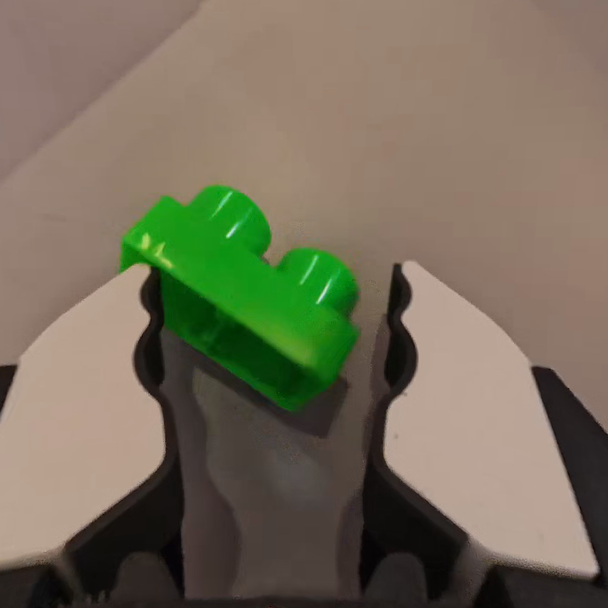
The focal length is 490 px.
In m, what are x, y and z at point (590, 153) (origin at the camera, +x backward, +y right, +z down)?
(-0.182, 0.102, -0.055)

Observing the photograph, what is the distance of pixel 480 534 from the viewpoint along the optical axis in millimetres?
64

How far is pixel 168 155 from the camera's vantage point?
0.172m

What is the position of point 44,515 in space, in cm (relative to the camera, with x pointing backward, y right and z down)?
(-6.3, -3.5, 2.8)

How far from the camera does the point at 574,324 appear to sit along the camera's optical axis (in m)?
0.171

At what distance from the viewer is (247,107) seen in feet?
0.582

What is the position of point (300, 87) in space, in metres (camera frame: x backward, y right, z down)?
(-0.180, -0.002, -0.080)

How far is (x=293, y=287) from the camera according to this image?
0.420 ft

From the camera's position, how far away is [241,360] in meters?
0.140

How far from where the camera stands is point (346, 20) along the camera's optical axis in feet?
0.611

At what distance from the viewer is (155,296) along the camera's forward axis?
11.9 centimetres

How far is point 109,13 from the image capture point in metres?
0.181
